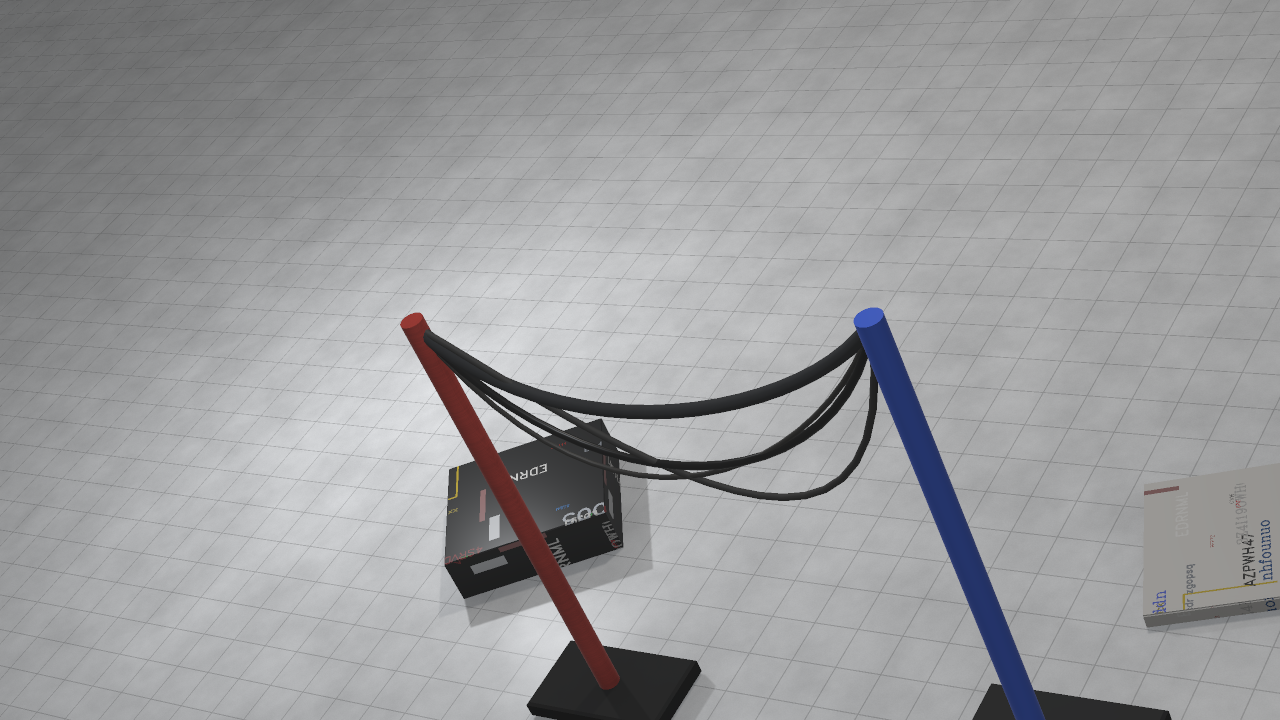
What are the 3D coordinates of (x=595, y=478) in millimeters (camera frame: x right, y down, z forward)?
(-36, 96, 1841)

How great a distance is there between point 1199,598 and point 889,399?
14.41 inches

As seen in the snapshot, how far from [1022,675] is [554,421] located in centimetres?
67.4

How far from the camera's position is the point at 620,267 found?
7.068 ft

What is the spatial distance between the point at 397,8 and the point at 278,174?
0.344 metres

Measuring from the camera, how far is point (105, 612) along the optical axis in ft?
6.655

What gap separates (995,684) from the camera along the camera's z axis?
1.536m

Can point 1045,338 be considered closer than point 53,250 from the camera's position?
Yes

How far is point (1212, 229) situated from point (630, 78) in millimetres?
780

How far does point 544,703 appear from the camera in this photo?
1692 millimetres

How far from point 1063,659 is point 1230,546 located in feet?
0.457

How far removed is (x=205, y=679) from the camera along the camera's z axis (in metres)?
1.896

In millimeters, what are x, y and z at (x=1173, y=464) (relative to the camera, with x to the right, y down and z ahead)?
(390, 76, 1660)

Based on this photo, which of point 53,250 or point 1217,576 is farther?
point 53,250

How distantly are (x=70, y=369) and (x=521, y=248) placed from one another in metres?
0.524

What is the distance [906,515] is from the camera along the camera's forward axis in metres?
1.727

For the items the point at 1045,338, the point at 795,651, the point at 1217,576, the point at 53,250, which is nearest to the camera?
the point at 1217,576

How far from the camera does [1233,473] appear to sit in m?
1.613

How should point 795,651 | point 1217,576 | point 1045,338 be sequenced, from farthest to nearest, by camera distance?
point 1045,338, point 795,651, point 1217,576

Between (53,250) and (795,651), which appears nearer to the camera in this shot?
(795,651)

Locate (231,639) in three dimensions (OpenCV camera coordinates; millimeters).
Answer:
(-347, 237, 1926)

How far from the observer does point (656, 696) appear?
65.04 inches

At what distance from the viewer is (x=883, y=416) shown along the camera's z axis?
1.830 m
